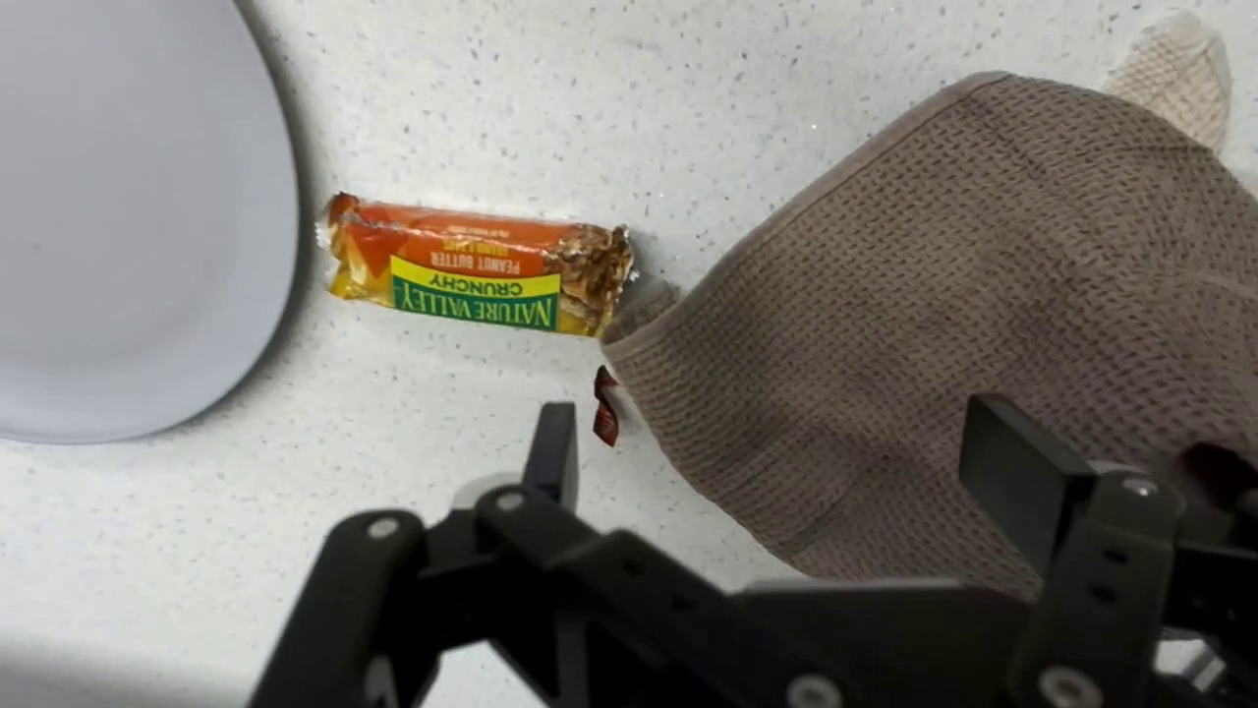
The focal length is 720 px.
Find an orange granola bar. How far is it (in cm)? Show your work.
Location: (481, 265)
Endpoints: (329, 248), (625, 284)
Size in pixels = √((625 − 329)² + (284 − 248)²) = 298 px
True size ≈ 11.7 cm
Depth = focal length × true size ÷ size in pixels = 720 × 11.7 ÷ 298 = 28.3 cm
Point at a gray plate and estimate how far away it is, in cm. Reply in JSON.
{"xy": [128, 245], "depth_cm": 30.3}
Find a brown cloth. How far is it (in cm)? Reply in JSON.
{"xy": [915, 325], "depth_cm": 26.0}
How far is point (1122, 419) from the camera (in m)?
0.192
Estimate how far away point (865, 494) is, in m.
0.266
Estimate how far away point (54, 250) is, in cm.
30.5
